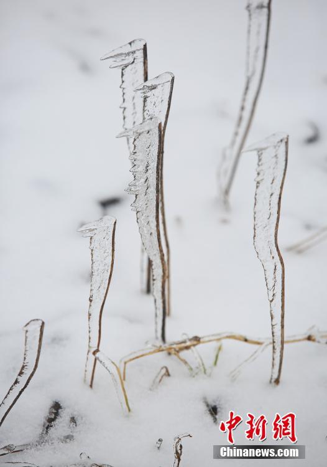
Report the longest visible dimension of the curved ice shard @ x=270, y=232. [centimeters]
13.5 centimeters.

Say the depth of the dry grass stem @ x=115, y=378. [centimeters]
28.0 centimeters.

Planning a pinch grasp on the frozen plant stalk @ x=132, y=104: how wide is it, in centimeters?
1.4 centimeters.

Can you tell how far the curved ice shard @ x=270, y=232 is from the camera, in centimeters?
24.7 centimeters.

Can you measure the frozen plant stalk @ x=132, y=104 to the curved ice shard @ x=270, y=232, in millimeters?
129 millimeters.

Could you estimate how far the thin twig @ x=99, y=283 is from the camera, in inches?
10.5 inches.

